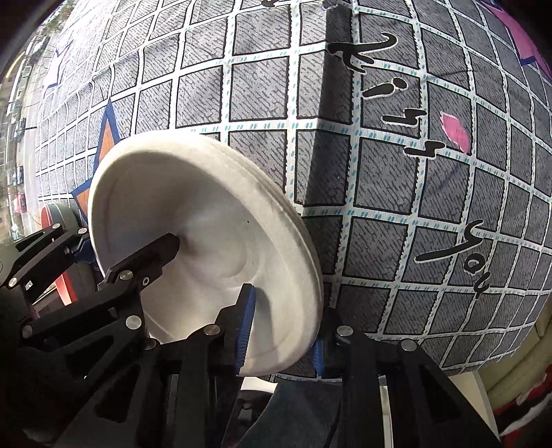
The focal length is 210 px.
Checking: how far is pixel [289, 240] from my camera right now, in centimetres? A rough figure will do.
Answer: 7
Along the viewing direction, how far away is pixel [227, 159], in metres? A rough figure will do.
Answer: 0.07
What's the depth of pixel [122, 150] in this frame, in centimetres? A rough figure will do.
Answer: 8
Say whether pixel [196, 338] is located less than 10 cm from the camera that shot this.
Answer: yep
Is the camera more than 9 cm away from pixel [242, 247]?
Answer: yep
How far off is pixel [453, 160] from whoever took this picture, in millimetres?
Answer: 97
